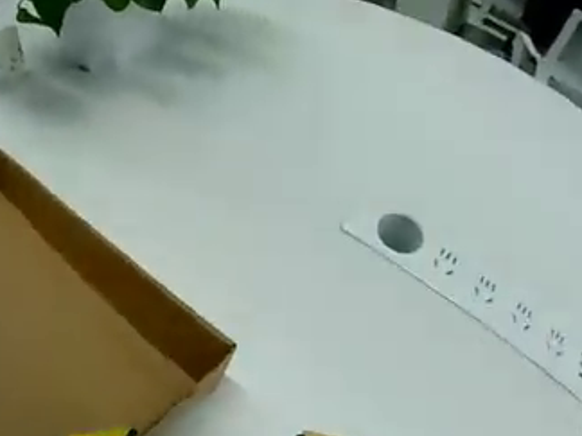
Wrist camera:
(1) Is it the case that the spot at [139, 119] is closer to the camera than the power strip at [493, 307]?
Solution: no
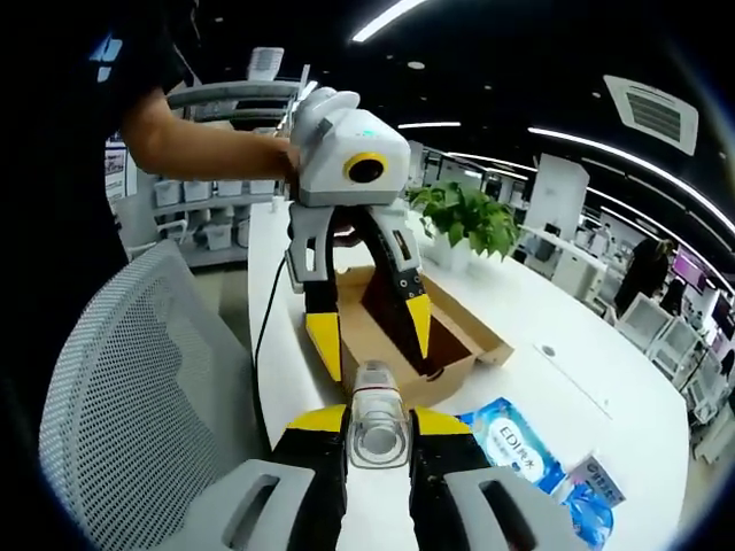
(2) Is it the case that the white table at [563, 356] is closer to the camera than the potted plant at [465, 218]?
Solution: yes
